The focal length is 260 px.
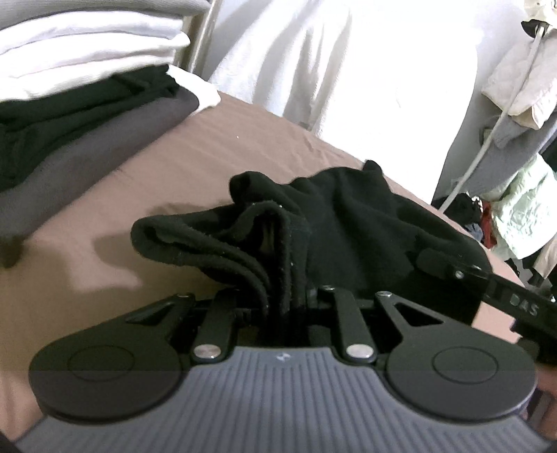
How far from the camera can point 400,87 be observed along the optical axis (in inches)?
25.59

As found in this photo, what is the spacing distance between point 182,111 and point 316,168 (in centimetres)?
23.5

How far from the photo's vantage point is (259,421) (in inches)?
1.52

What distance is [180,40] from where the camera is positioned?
0.268 metres

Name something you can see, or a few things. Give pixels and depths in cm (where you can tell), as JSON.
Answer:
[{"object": "black garment", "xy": [348, 227]}, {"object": "brown bed sheet", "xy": [173, 167], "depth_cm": 28.2}]

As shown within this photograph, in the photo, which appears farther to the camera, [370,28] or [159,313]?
[370,28]

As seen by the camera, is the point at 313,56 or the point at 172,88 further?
the point at 313,56

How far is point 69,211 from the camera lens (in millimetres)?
176

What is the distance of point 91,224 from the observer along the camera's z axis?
7.10 inches

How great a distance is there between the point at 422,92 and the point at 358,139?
10.72 inches

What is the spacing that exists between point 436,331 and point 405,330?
0.010m

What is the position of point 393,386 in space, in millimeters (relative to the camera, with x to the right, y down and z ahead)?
(25, 37, 45)

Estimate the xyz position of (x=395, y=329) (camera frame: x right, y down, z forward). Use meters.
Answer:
(0.035, 0.033, 0.068)

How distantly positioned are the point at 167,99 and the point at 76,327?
0.312 m

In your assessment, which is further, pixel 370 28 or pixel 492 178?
pixel 492 178

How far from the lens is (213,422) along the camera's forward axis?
37 mm

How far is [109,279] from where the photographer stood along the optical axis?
0.515ft

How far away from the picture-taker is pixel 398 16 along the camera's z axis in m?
0.563
